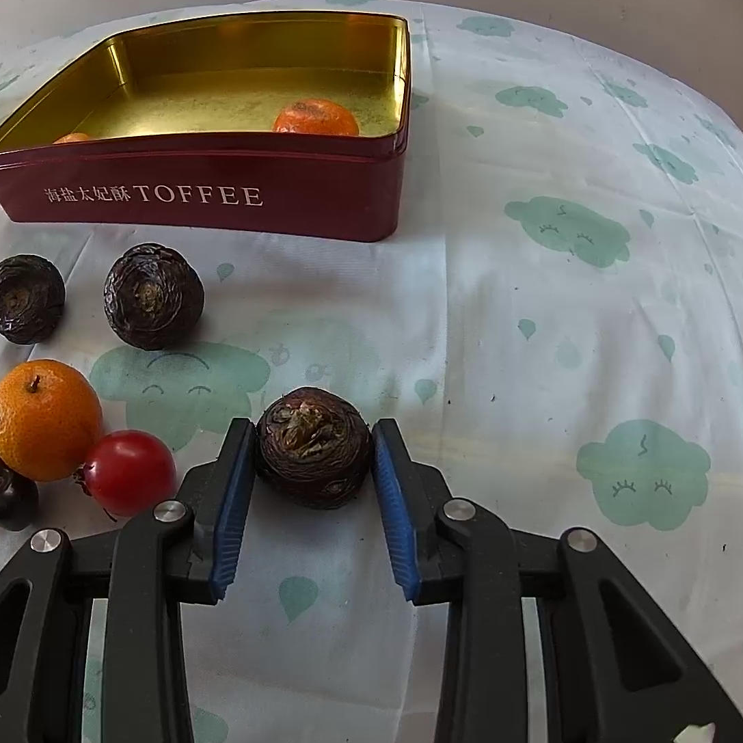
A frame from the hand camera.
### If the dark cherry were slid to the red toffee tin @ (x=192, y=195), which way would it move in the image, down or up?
up

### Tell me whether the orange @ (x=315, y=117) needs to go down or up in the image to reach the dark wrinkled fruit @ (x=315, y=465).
down

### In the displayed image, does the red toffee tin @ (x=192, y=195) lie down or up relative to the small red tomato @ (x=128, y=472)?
up

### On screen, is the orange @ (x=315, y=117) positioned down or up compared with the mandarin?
up

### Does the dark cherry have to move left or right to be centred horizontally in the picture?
right

